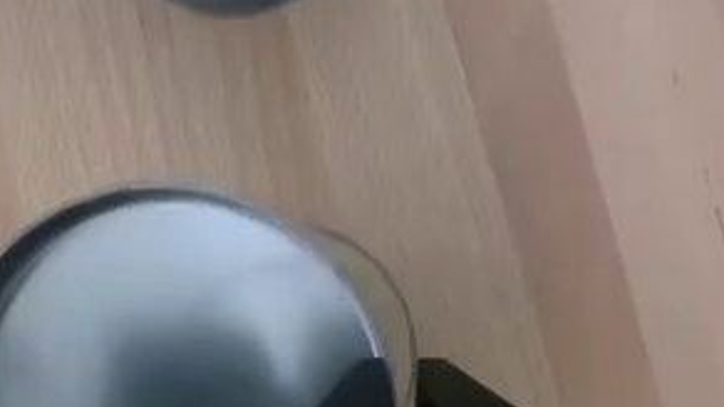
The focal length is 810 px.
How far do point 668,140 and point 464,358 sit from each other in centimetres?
9.7

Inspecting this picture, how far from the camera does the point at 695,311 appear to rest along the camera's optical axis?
0.240 metres

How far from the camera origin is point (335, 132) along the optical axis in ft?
0.696

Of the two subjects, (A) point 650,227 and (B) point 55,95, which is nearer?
(B) point 55,95

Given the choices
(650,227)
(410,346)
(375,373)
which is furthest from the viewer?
(650,227)

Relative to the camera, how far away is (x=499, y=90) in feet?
0.825

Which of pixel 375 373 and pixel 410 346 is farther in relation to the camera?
pixel 410 346

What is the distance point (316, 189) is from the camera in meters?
0.211

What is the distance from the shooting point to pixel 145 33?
22.0 cm

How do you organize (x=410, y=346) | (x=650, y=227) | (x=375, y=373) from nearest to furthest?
(x=375, y=373) < (x=410, y=346) < (x=650, y=227)

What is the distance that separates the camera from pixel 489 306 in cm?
20.4

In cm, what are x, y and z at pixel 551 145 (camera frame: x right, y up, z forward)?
(5.7, 1.7, 24.9)

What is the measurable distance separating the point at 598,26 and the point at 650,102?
28mm

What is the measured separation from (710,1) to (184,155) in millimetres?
161

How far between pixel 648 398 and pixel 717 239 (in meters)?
0.051

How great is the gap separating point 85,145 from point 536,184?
132mm

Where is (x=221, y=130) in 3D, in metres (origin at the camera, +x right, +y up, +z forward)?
(-0.038, 0.019, 0.215)

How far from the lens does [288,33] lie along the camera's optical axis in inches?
8.50

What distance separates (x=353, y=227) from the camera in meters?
0.209

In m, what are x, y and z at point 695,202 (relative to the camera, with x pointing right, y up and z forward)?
(0.099, 0.000, 0.243)

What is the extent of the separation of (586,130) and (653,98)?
0.071ft

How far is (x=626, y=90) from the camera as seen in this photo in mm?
248

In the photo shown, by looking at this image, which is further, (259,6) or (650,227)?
(650,227)
